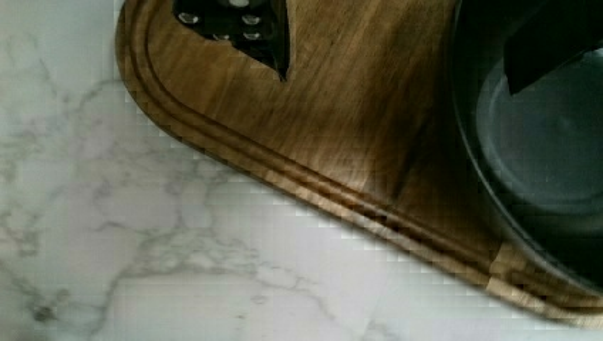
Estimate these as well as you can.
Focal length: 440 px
pixel [179, 269] distance to camera (inches):
9
pixel [76, 230] depth (inches):
9
distance from camera to pixel [472, 247] (inches):
9
pixel [487, 33] depth from viewpoint (inches):
8
pixel [9, 287] distance to camera (inches):
9
pixel [589, 316] observed depth (inches):
8
pixel [6, 94] distance from lens (inches):
9
